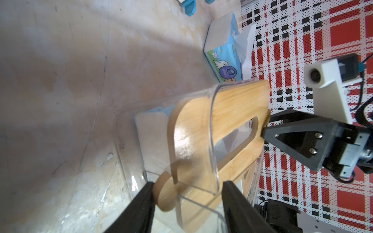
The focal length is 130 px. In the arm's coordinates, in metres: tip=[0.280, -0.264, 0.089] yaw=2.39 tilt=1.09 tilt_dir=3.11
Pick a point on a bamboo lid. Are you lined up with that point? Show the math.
Bamboo lid: at (232, 109)
Going straight down, the gripper lands at: (129, 173)
Gap right in the picture ≈ 0.033 m
Gap up in the picture ≈ 0.058 m
Picture right, in the arm's axes = (cos(yaw), sin(yaw)) = (cos(2.39), sin(2.39)) = (-0.731, 0.683)
Picture up, in the arm's axes = (-sin(yaw), cos(yaw)) = (-0.683, -0.731)
Move = gap right × picture right + gap up × picture up = 0.033 × (-0.731, 0.683) + 0.058 × (-0.683, -0.731) = (-0.064, -0.020) m
Target = tip + move = (0.280, -0.264) + (-0.064, -0.020) = (0.216, -0.284) m
Length of the move = √((-0.064)² + (-0.020)²) = 0.067 m
Lined up (within 0.02 m)? 0.067 ≥ 0.02, so no
